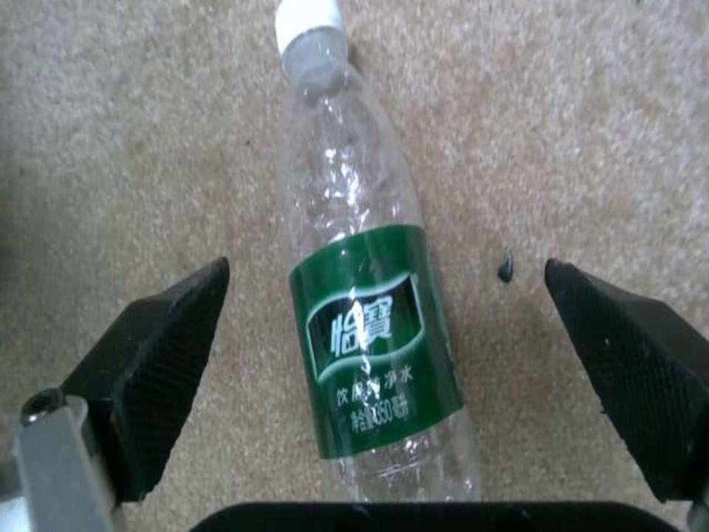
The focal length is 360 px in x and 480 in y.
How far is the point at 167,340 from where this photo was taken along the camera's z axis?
0.086 metres

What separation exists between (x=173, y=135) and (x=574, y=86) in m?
0.198

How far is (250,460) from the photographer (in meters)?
0.180

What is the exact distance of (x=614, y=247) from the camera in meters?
0.160

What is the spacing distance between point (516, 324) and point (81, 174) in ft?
0.763

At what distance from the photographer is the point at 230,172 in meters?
0.185

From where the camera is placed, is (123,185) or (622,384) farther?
(123,185)

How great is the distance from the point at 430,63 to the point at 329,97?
2.06 inches

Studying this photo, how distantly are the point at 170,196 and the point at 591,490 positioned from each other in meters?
0.227

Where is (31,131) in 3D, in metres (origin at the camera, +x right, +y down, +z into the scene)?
(-0.183, -0.055, 0.199)

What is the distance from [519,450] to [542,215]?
8.1 centimetres

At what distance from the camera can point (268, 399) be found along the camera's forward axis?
0.181 metres

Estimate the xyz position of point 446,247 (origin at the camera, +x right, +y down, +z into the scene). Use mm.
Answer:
(41, -6, 168)

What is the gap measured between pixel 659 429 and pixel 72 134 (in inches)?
10.37

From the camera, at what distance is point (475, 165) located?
0.167 metres

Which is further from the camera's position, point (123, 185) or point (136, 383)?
point (123, 185)

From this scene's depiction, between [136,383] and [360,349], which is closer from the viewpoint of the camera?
[136,383]

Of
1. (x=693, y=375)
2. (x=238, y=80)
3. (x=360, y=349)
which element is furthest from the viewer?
(x=238, y=80)

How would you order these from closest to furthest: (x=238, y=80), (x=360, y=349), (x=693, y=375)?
(x=693, y=375), (x=360, y=349), (x=238, y=80)

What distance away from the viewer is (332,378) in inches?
5.35

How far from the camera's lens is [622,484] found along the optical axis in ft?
0.515

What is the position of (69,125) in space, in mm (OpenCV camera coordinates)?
(-159, -56, 195)

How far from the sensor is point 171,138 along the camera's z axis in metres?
0.188
